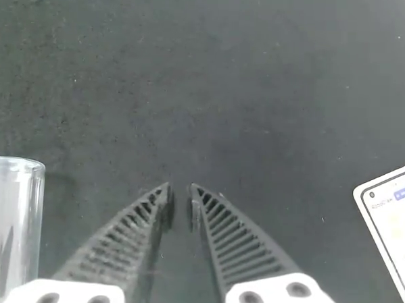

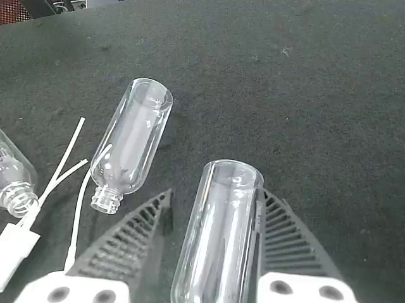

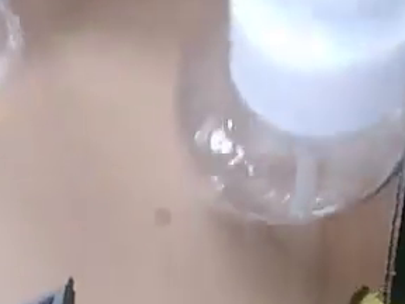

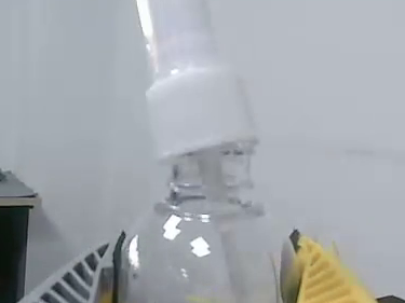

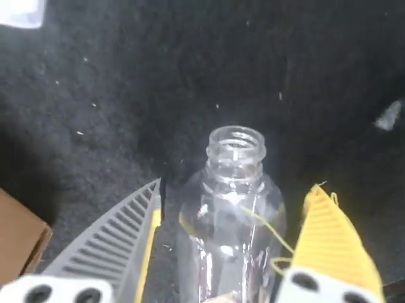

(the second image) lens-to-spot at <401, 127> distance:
21.3 cm
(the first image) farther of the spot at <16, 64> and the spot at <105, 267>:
the spot at <16, 64>
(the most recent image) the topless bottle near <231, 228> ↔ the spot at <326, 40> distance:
7.7 cm
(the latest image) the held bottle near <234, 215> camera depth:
10.6 cm
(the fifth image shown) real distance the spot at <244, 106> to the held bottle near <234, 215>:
4.3 cm
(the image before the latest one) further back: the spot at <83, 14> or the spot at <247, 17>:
the spot at <83, 14>
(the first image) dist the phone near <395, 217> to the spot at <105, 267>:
24.9 cm
